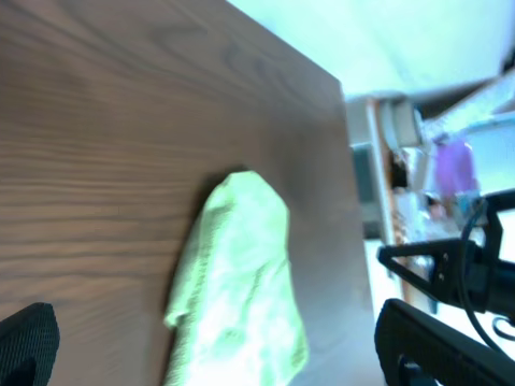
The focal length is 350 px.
How far forward until the jaws are level with the teal cloth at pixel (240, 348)?
1: 60 centimeters
2: 102 centimeters
3: 36 centimeters
4: 21 centimeters
=> 4
What is the two-direction offset between the gripper axis and the teal cloth?
1: 3 centimeters to the right, 26 centimeters down
2: 3 centimeters to the right, 26 centimeters up
3: 3 centimeters to the left, 26 centimeters up
4: 3 centimeters to the left, 26 centimeters down
=> 1
